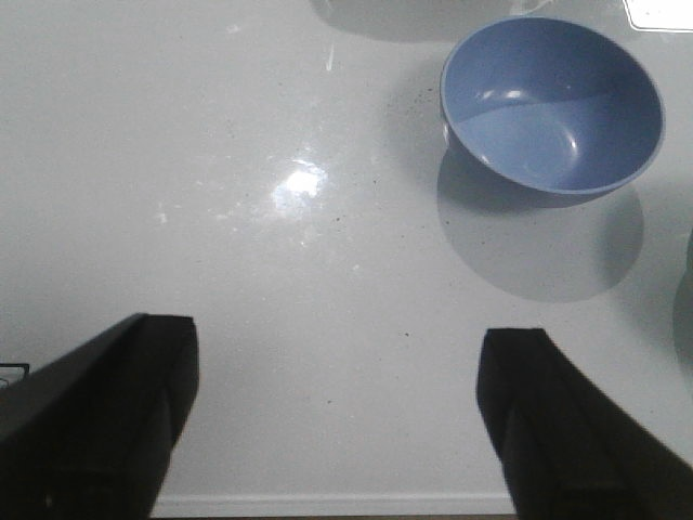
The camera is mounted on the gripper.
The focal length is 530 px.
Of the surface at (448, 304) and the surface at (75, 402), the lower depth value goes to the surface at (75, 402).
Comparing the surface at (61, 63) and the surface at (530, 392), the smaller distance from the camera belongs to the surface at (530, 392).
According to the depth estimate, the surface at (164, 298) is thirty-two centimetres from the camera.
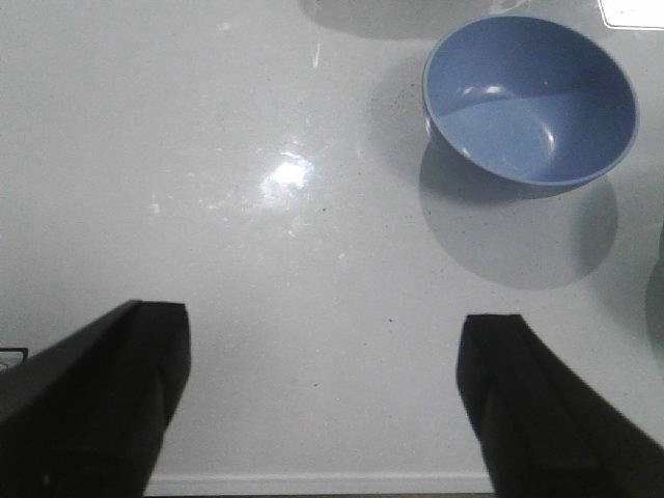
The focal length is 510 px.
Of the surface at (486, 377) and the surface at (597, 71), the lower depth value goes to the surface at (486, 377).
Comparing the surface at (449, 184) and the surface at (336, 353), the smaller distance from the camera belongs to the surface at (336, 353).
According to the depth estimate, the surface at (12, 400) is seven centimetres from the camera.
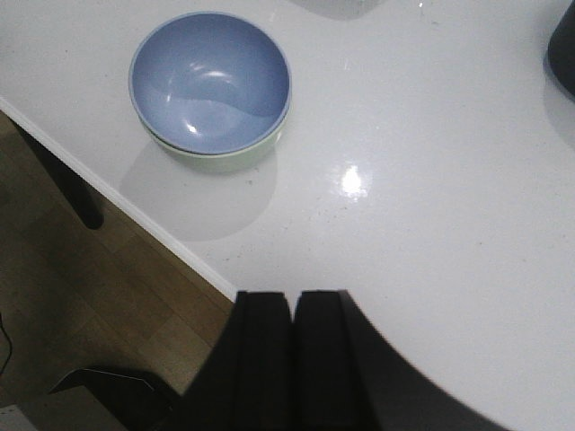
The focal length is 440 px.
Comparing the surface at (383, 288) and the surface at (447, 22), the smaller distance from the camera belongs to the surface at (383, 288).
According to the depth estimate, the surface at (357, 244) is thirty-eight centimetres from the camera.
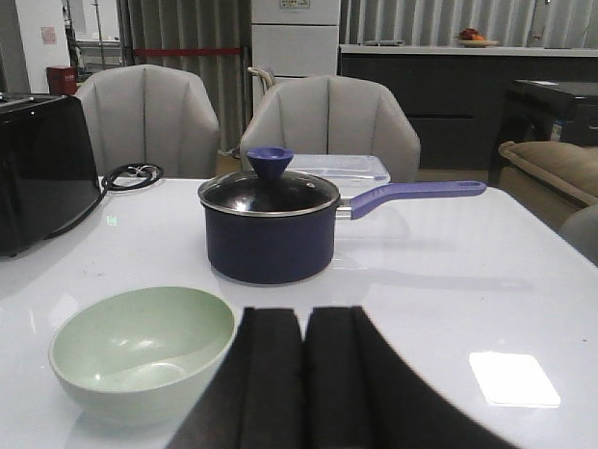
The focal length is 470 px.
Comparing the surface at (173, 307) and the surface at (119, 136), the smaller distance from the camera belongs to the surface at (173, 307).
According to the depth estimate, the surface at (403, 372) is nine centimetres from the camera.
